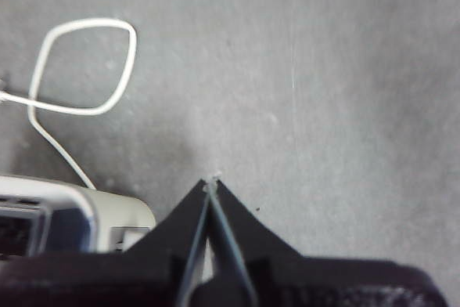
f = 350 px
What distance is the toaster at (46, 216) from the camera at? 30.7 centimeters.
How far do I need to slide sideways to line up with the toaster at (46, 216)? Left by 14.6 centimeters.
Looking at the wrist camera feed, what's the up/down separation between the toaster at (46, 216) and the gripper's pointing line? Down by 11.8 centimeters.
